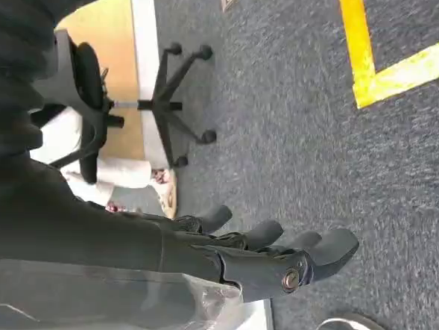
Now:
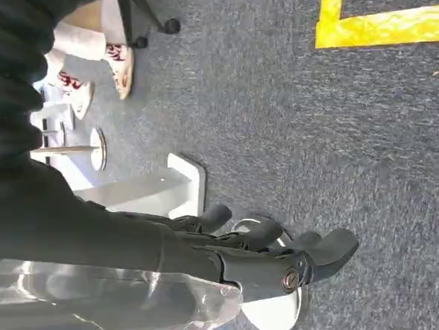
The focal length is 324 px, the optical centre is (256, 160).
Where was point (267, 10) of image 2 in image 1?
[298, 91]
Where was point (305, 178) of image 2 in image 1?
[387, 250]
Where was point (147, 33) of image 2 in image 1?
[187, 152]
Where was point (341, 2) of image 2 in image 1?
[373, 58]
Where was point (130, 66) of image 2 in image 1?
[173, 186]
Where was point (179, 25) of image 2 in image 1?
[215, 133]
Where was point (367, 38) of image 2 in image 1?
[413, 80]
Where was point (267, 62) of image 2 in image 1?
[310, 139]
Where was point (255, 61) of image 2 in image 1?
[297, 142]
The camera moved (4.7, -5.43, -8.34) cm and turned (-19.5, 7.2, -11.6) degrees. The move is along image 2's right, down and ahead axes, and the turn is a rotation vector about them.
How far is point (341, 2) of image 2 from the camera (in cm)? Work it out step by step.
Match in image 1: (373, 58)
Lens distortion: small
Corrected for the turn = (373, 58) rotated by (19.5, -7.2, 11.6) degrees = (376, -47)
Parallax in y = -47 - 2 = -49 px
Pixels from centre = -47 - 160 = -207 px
Depth = (focal length × move down - pixels from centre × move ahead) / parallax = (324 × (-5.43) - (-207) × (-8.34)) / (-49) = (-1759.32 - 1726.38) / (-49) = -3485.7 / (-49) = 71.1 cm
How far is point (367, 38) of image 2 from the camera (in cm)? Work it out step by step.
Match in image 1: (413, 80)
Lens distortion: small
Corrected for the turn = (413, 80) rotated by (19.5, -7.2, 11.6) degrees = (408, -9)
Parallax in y = -9 - 38 = -47 px
Pixels from centre = -9 - 160 = -169 px
Depth = (focal length × move down - pixels from centre × move ahead) / parallax = (324 × (-5.43) - (-169) × (-8.34)) / (-47) = (-1759.32 - 1409.46) / (-47) = -3168.78 / (-47) = 67.4 cm
